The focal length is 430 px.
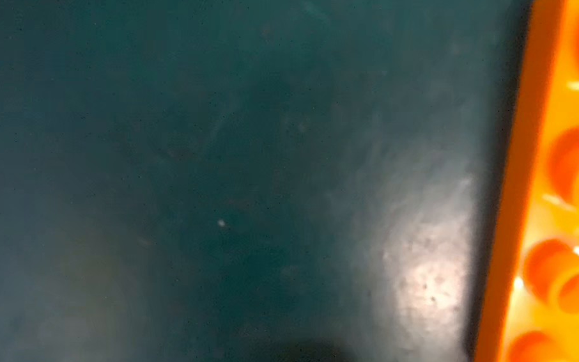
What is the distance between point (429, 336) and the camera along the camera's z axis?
8.2cm

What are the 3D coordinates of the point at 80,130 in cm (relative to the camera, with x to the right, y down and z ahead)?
(-3.4, -0.7, 7.4)

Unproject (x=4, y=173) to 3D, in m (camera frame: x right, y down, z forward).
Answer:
(-0.048, -0.001, 0.075)

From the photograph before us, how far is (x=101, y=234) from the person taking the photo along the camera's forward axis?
0.254 feet

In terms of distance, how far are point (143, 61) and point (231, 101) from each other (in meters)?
0.014

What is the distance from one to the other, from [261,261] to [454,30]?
0.047 meters

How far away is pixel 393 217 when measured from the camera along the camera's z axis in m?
0.077

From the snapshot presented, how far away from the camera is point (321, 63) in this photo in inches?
2.81

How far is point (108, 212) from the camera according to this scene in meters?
0.077

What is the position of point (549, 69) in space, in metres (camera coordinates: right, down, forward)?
(0.037, -0.014, 0.063)

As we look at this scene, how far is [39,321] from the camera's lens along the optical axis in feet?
0.266

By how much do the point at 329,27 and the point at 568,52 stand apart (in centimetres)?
3.4

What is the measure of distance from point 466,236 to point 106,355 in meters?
0.073

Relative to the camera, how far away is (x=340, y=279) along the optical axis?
0.079 m

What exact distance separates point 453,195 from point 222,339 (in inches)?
1.99

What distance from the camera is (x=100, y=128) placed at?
0.074 m

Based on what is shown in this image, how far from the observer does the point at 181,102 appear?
7.3 cm
